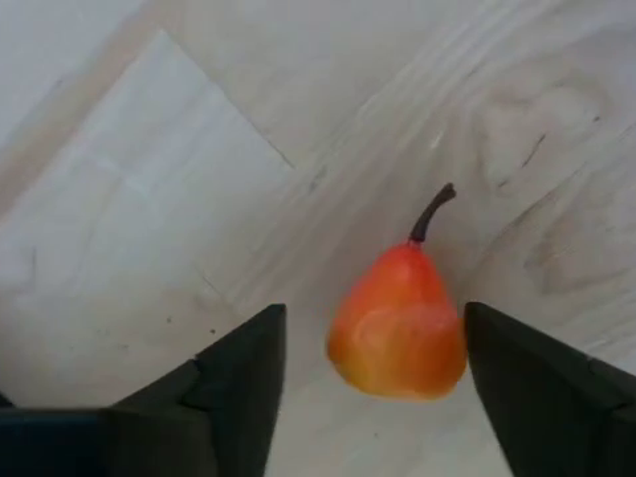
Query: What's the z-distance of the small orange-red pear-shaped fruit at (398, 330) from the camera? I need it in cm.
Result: Looks like 8.9 cm.
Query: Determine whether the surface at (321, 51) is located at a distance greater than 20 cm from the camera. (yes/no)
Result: no
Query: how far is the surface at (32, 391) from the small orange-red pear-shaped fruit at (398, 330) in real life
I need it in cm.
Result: ~12.3 cm
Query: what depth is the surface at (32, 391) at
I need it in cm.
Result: It's roughly 13.9 cm from the lens.
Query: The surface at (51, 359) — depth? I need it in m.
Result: The camera is 0.134 m from the surface at (51, 359).
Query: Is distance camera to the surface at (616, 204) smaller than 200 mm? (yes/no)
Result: yes
